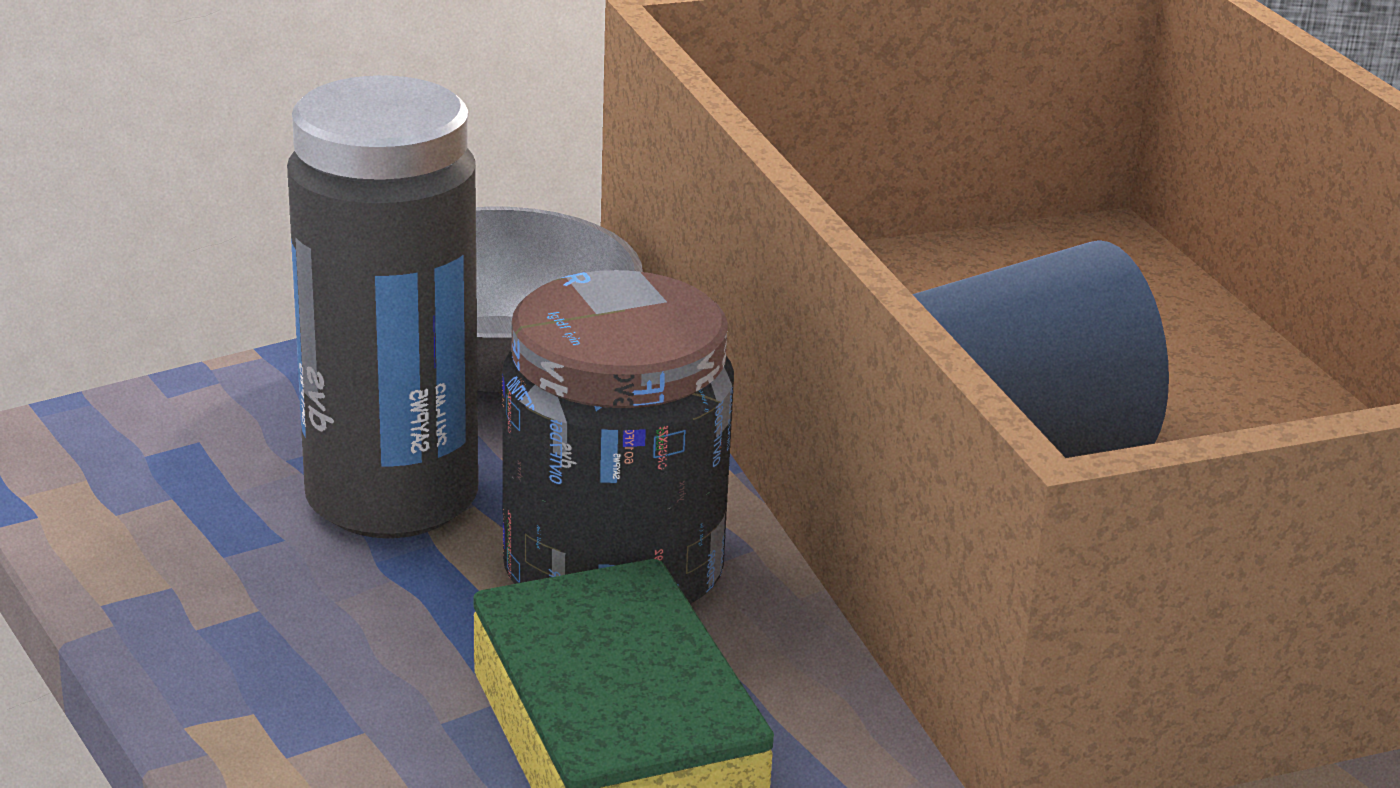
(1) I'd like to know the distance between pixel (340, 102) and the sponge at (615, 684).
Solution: Somewhere around 210mm.
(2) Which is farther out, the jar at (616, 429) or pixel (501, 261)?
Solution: Pixel (501, 261), I'd say.
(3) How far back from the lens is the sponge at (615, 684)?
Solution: Estimated at 665mm.
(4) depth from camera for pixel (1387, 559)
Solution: Somewhere near 661mm.
